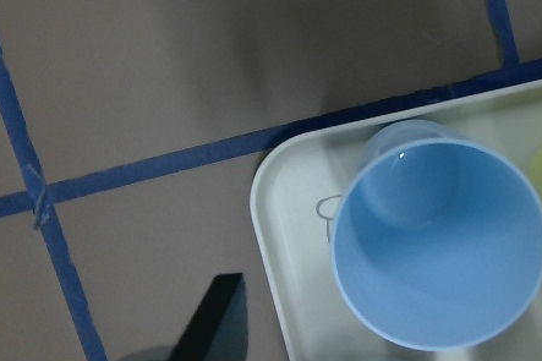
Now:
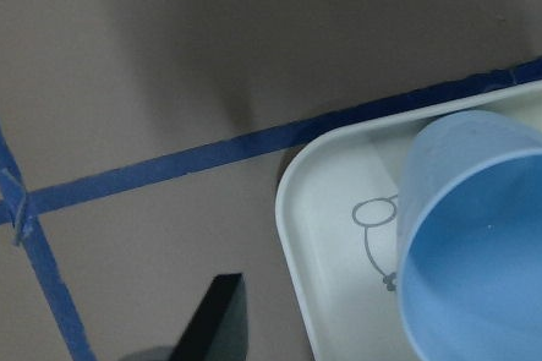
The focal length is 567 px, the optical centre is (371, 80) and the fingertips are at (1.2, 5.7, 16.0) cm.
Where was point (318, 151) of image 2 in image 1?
[286, 153]
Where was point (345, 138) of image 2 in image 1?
[309, 142]
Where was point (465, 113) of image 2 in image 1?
[408, 121]
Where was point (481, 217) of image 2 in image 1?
[423, 213]
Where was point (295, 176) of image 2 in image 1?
[267, 175]
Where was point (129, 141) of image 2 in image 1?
[134, 142]
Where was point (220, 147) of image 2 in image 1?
[207, 149]
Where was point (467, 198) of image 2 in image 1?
[411, 197]
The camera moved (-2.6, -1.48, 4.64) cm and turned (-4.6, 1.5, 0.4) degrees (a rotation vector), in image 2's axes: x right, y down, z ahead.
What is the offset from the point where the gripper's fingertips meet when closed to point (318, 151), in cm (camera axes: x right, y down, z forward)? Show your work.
Same point in image 1: (286, 153)
Lens distortion: small
With the camera's turn undone = (286, 153) rotated by (4.6, -1.5, -0.4) degrees = (272, 108)
Shift in x = 272 - 318 = -46 px
Pixels from centre = 272 - 371 = -99 px
Depth = (focal length * move right - pixels from centre * move ahead) / shift = (567 * (-2.6) - (-99) * 4.64) / (-46) = (-1474.2 - (-459.36)) / (-46) = -1014.84 / (-46) = 22.1 cm
Right of the camera = (x - centre x) * depth / focal length = (318 - 371) * 22.1 / 567 = -2.1 cm
Down from the camera = (y - centre y) * depth / focal length = (151 - 80) * 22.1 / 567 = 2.8 cm
From the fingertips = (right, down, depth) - fingertips = (-2.1, 2.8, 22.1) - (1.2, 5.7, 16.0) = (-3.3, -2.9, 6.1) cm
Is that point where the fingertips would close? no
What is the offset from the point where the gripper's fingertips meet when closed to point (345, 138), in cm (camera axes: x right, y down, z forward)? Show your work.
Same point in image 1: (309, 142)
Lens distortion: small
With the camera's turn undone = (309, 142) rotated by (4.6, -1.5, -0.4) degrees = (295, 97)
Shift in x = 295 - 345 = -50 px
Pixels from centre = 295 - 371 = -76 px
Depth = (focal length * move right - pixels from centre * move ahead) / shift = (567 * (-2.6) - (-76) * 4.64) / (-50) = (-1474.2 - (-352.64)) / (-50) = -1121.56 / (-50) = 22.4 cm
Right of the camera = (x - centre x) * depth / focal length = (345 - 371) * 22.4 / 567 = -1.0 cm
Down from the camera = (y - centre y) * depth / focal length = (138 - 80) * 22.4 / 567 = 2.3 cm
From the fingertips = (right, down, depth) - fingertips = (-1.0, 2.3, 22.4) - (1.2, 5.7, 16.0) = (-2.2, -3.4, 6.4) cm
Is that point where the fingertips would close? no
